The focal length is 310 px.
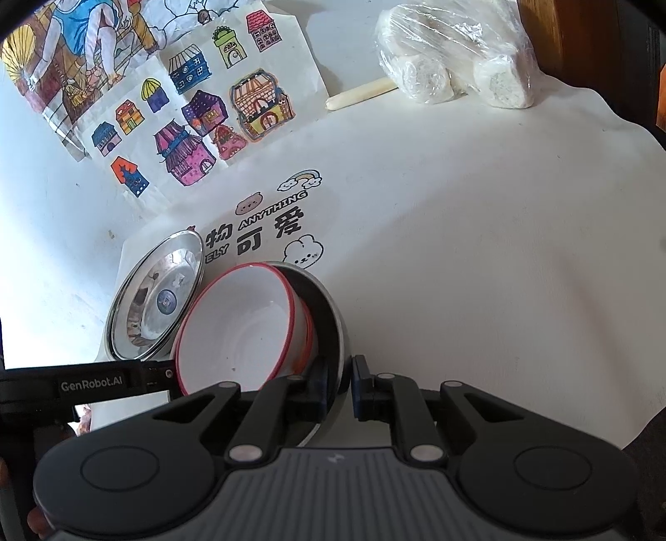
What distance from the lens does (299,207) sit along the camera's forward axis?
0.318 meters

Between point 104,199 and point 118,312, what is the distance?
25.6 cm

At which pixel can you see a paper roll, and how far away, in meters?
(424, 75), 0.313 meters

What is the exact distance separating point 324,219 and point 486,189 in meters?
0.155

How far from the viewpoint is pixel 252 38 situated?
311 millimetres

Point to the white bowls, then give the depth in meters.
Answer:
(241, 328), 0.169 meters

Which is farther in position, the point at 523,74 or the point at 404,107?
the point at 404,107

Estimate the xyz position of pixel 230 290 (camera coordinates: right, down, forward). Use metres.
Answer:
(-0.060, 0.001, 0.167)

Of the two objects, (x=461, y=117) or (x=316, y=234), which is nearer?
(x=316, y=234)

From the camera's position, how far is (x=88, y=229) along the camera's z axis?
0.438 metres

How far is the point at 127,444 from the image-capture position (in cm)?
4.9

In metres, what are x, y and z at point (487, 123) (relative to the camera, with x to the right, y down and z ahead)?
(0.174, -0.192, 0.290)

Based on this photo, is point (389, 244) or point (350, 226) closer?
point (389, 244)

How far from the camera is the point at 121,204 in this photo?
0.432 m

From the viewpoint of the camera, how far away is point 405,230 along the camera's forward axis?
24.9 cm

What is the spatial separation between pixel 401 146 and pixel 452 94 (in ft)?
0.424

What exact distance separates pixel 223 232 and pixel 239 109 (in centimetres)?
20.4

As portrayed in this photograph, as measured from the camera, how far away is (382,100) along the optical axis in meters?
0.389

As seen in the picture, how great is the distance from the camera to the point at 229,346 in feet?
0.548
